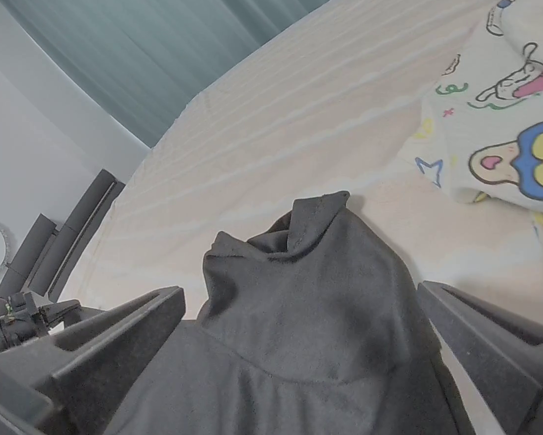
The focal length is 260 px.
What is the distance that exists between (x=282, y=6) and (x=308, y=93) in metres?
1.10

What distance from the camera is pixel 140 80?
1.67 m

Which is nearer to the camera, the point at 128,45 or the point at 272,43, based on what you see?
the point at 272,43

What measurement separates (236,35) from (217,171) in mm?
1248

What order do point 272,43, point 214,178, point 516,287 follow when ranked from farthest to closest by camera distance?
point 272,43 → point 214,178 → point 516,287

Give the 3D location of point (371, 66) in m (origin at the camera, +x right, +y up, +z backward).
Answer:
(0.120, 0.178, -0.257)

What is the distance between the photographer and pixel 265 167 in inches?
11.65

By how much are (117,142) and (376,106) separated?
2.54m

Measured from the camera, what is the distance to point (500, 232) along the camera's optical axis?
9.9cm

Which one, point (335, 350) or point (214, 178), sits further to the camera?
point (214, 178)

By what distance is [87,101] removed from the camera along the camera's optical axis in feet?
6.26

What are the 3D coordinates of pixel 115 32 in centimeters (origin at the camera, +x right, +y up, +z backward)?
(-113.5, 120.5, -133.0)

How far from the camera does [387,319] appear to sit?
0.11m

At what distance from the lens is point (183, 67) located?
1502 mm

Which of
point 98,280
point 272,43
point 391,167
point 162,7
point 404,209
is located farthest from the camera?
point 162,7

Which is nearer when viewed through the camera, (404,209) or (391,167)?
(404,209)

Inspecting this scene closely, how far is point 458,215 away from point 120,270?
1.745 feet

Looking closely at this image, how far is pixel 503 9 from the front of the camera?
0.276ft

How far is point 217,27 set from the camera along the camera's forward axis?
119.2 cm

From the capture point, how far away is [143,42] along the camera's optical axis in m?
1.37

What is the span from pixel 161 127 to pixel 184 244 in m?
2.13

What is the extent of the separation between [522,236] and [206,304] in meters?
0.22

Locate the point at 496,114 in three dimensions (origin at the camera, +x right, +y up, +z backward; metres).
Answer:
(0.114, 0.046, -0.093)
